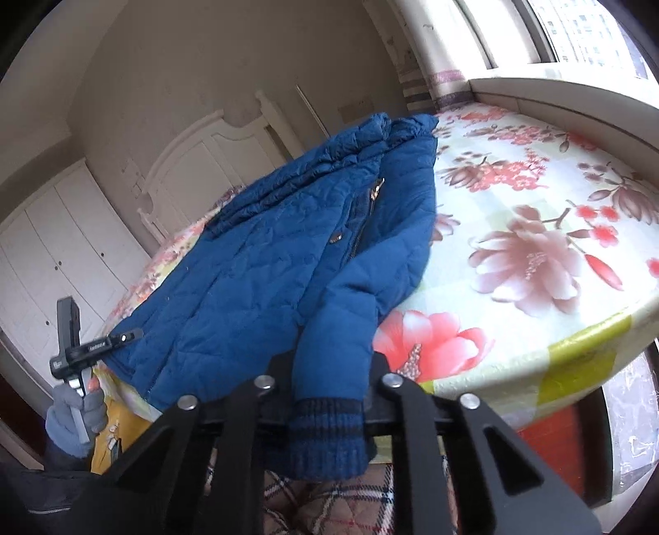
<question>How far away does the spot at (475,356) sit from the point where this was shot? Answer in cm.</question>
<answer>9.9 centimetres</answer>
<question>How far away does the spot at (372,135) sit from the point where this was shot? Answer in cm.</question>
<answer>35.2 centimetres</answer>
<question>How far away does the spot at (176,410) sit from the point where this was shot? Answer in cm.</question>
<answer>6.0 centimetres</answer>
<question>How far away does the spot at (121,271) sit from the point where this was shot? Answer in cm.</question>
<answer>176.2 centimetres</answer>
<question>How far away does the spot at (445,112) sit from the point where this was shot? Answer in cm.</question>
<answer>46.2 centimetres</answer>
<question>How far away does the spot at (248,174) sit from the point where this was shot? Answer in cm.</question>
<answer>138.2 centimetres</answer>
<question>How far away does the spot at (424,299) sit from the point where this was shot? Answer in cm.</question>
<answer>14.2 centimetres</answer>
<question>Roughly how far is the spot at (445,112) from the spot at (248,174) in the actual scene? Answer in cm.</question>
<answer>120.5 centimetres</answer>
